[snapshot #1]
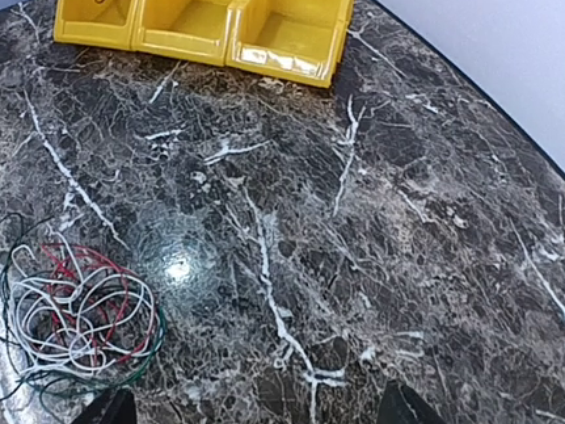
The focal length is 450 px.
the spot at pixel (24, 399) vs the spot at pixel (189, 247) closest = The spot at pixel (24, 399).
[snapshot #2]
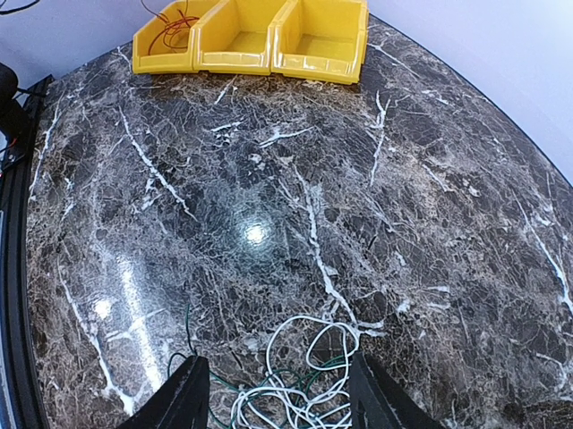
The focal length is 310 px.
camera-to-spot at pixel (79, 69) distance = 53.5 centimeters.
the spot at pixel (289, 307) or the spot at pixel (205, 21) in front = The spot at pixel (289, 307).
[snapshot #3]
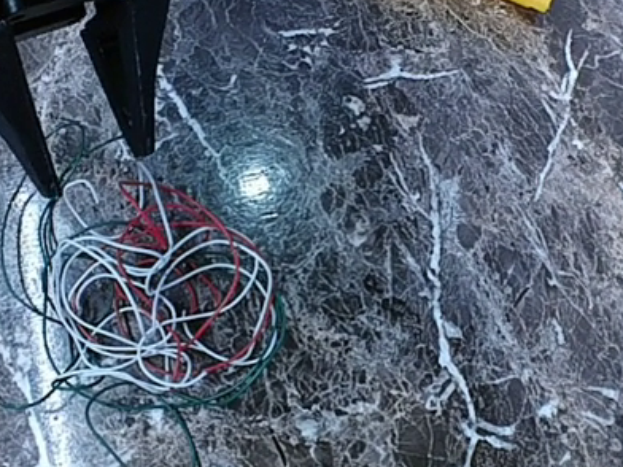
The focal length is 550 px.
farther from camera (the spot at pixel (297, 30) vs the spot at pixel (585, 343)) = The spot at pixel (297, 30).
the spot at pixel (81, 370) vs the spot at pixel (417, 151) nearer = The spot at pixel (81, 370).
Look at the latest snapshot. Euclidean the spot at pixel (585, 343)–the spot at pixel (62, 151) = 34.8 centimeters.
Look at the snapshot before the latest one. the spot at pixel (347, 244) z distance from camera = 28.6 centimeters.
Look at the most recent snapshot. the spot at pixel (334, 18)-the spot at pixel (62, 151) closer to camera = The spot at pixel (62, 151).
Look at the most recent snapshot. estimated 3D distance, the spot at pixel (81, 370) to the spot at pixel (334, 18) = 29.1 centimeters.
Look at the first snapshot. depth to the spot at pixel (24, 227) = 37.5 centimeters.
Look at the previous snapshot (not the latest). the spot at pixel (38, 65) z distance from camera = 51.7 centimeters.
